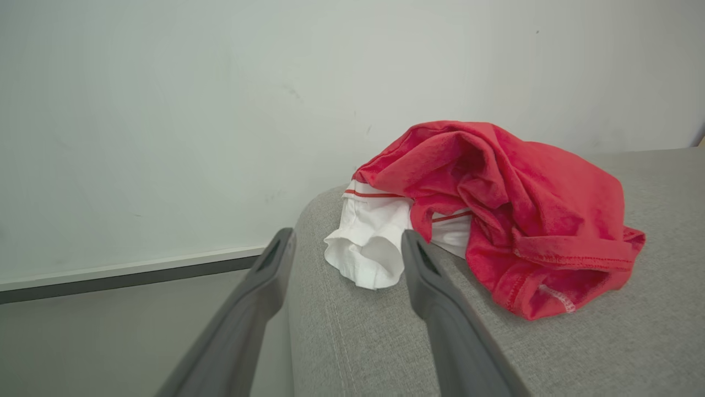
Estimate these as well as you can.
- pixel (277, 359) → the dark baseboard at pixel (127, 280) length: 43 centimetres
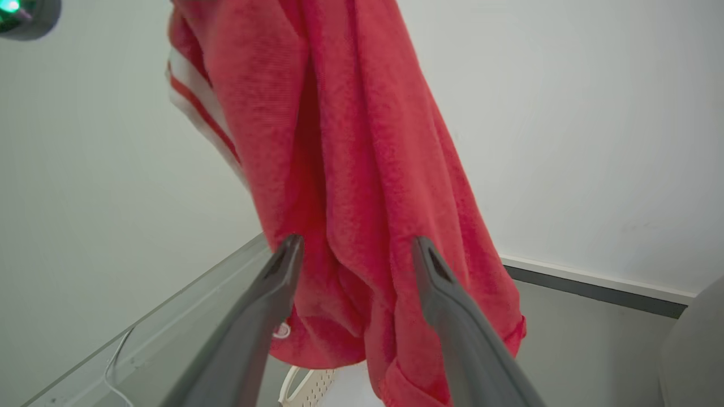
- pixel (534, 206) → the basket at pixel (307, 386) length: 59 centimetres
